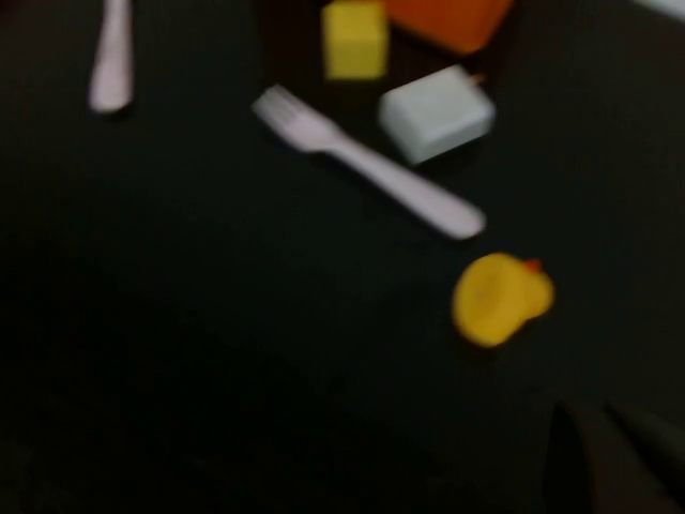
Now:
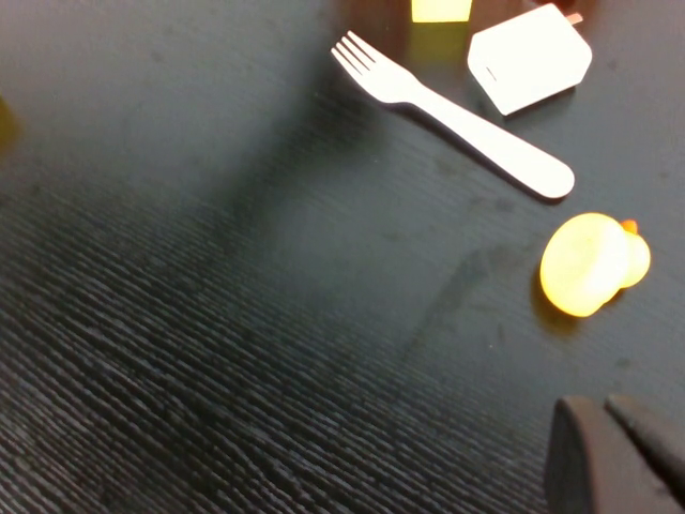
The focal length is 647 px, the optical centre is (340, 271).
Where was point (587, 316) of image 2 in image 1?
[497, 345]
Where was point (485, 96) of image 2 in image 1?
[400, 147]
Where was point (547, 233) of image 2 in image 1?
[459, 272]
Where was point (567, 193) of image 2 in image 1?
[478, 234]
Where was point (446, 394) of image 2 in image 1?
[374, 422]
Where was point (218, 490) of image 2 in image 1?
out of view
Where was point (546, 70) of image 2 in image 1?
[454, 124]
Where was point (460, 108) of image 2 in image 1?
[380, 158]
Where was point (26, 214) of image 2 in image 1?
out of view
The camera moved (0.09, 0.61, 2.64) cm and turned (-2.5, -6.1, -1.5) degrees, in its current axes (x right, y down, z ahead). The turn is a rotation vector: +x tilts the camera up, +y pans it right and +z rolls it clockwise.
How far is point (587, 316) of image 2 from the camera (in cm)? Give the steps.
Match in image 1: (497, 345)
Lens distortion: small
With the camera's turn undone = (497, 345) rotated by (2.5, 6.1, 1.5) degrees = (570, 324)
Disparity in x = 570 - 587 = -17 px
Pixels from centre = 570 - 340 = 230 px
Depth = (focal length * move right - pixels from centre * move ahead) / disparity = (647 * 0.09 - 230 * 2.64) / (-17) = (58.23 - 607.2) / (-17) = -548.97 / (-17) = 32.3 cm
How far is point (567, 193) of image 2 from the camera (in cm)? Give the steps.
Match in image 1: (478, 234)
Lens distortion: small
With the camera's turn undone = (478, 234) rotated by (2.5, 6.1, 1.5) degrees = (554, 209)
Disparity in y = 209 - 193 = 16 px
Pixels from centre = 209 - 271 = -62 px
Depth = (focal length * move down - pixels from centre * move ahead) / disparity = (647 * 0.61 - (-62) * 2.64) / 16 = (394.67 - (-163.68)) / 16 = 558.35 / 16 = 34.9 cm
